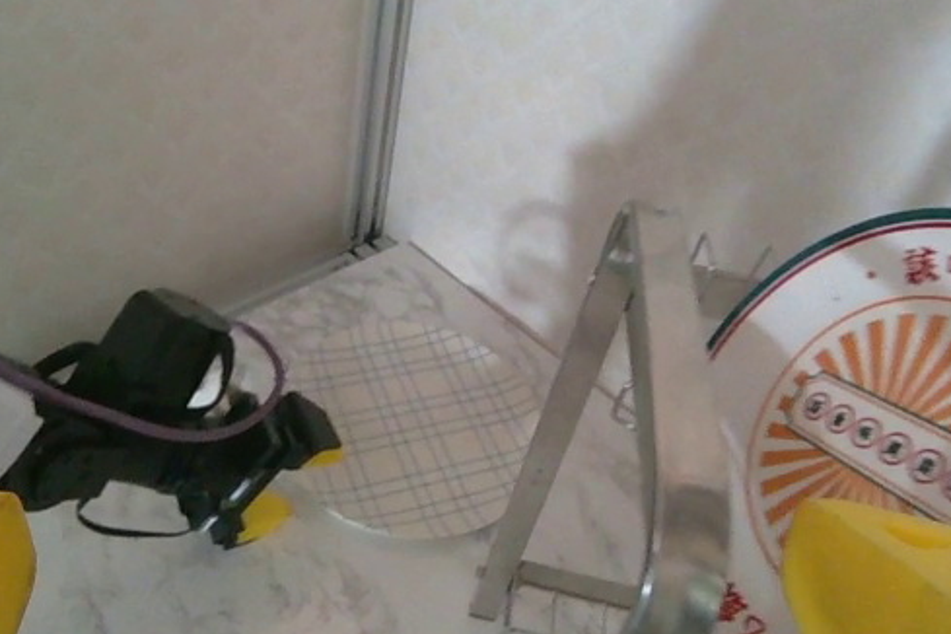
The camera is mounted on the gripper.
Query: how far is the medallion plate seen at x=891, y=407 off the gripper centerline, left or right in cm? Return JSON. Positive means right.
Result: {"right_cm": 16.4}
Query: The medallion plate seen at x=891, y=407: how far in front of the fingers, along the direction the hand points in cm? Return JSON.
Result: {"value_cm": 14.3}
